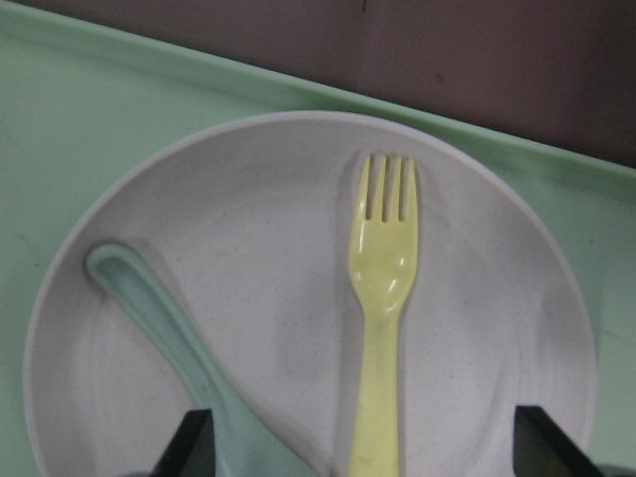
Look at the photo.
Query: Is pixel (505, 121) less than 30 cm from the camera?
A: No
B: Yes
Result: B
Query: Quick check: how far is pixel (310, 265) from pixel (196, 158)?
A: 4 cm
B: 6 cm
C: 3 cm
Result: B
Query: depth of pixel (36, 24)
A: 18 cm
B: 39 cm
Result: A
Query: Could you estimate how far pixel (425, 400) is from the camera?
A: 10 cm
B: 20 cm
Result: B
Query: Need depth of pixel (310, 265) from the camera.
A: 37 cm
B: 19 cm
Result: B
Query: From the camera, how far is pixel (196, 158)?
A: 17 cm
B: 35 cm
Result: A
Query: Guess how far pixel (207, 314) is from the lens.
A: 19 cm
B: 27 cm
Result: A
